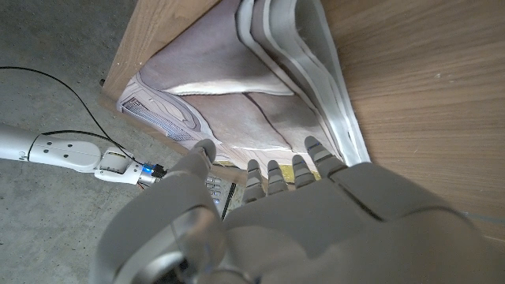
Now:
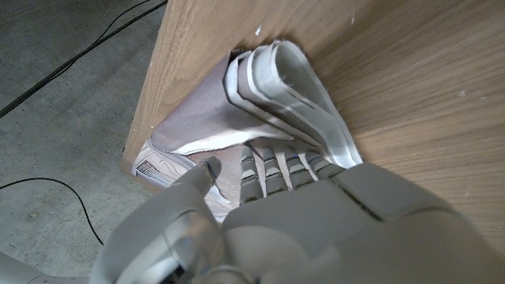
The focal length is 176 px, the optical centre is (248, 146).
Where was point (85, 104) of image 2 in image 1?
[39, 18]
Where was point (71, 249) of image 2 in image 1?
[62, 178]
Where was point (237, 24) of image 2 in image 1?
out of view
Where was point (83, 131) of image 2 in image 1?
[44, 54]
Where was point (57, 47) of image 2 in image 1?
out of view
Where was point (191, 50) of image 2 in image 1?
out of view
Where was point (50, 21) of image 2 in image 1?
out of view
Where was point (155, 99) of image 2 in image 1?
[147, 33]
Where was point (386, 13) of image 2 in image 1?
out of view
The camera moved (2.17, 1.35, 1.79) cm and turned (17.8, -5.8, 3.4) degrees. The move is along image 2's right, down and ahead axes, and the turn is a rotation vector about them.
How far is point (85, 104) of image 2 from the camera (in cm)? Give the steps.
Match in image 1: (39, 18)
Lens distortion: small, but non-square pixels can throw off triangulation
Depth: about 69.4 cm
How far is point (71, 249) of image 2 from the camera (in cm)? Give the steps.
Match in image 1: (62, 178)
Lens distortion: small, but non-square pixels can throw off triangulation
Depth: about 64.4 cm
